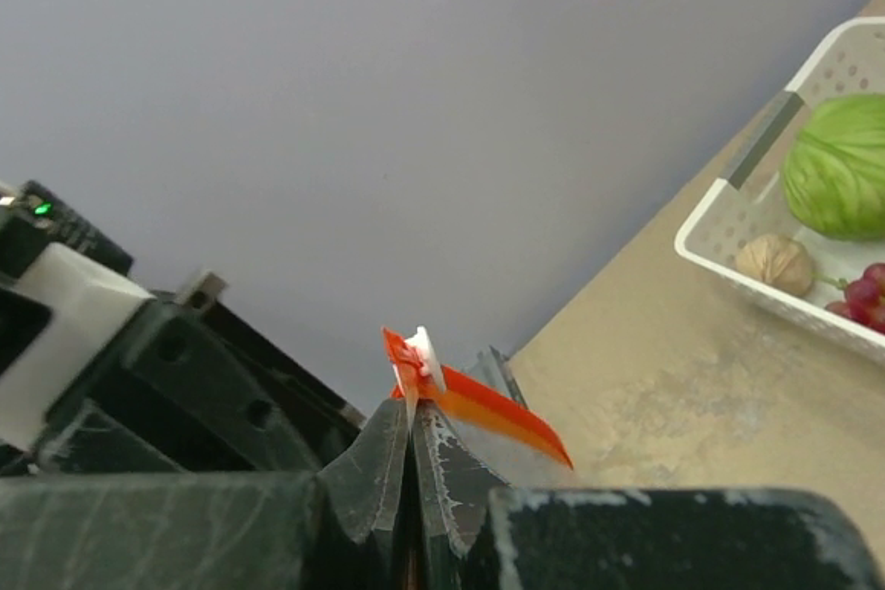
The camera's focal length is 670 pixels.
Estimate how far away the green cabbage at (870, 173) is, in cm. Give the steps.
Physical span ≈ 9.1 cm
Edges: (870, 95), (870, 239)
Span in pixels = 239 - 95 = 144 px
Distance = focal length * physical span / span in pixels = 670 * 9.1 / 144 = 42.3 cm
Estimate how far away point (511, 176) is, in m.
0.637
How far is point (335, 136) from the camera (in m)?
0.593
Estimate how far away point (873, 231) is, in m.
0.418
